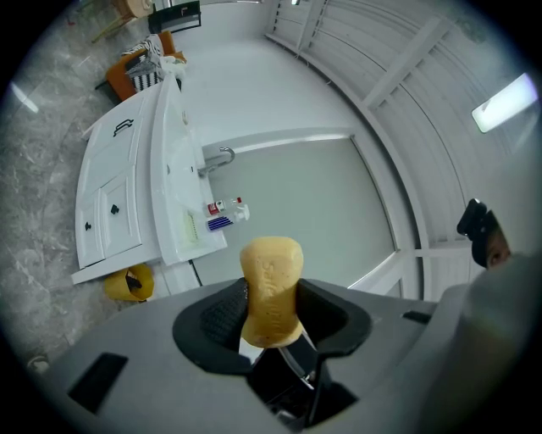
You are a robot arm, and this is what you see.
Query: What distance is there between the dish at pixel <190, 227> and the spot at <364, 175>? No need to be exact. Write numbers in words.
Result: One thousand seven hundred twenty-two millimetres.
Query: distance camera the dish at pixel <190, 227>
No need to be exact. Write numbers in words.
Result: Four hundred thirty-seven millimetres.
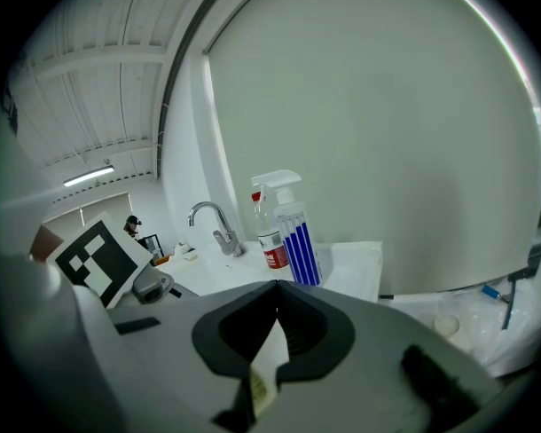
Query: What distance is there between the tap at pixel <228, 242> and the spot at <177, 163>? No need to be exact. Write numbers in words.
Result: One thousand two hundred fifty-five millimetres.
Query: distance camera the spot at <236, 121>
No need to be exact. Write numbers in words.
Result: Six hundred sixty-three millimetres.
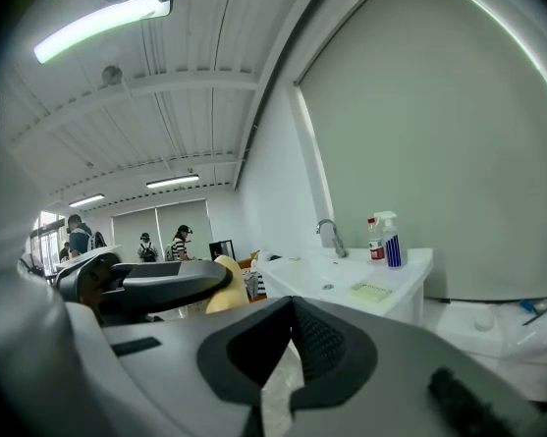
Query: What distance is there between the spot at <224, 193> and the dish at pixel <370, 292>? No need to be exact. Write numbers in words.
Result: Four thousand seven hundred sixty-eight millimetres.
Query: distance camera the spot at <250, 125>
No need to be exact. Write numbers in words.
Result: Two thousand one hundred forty-six millimetres.
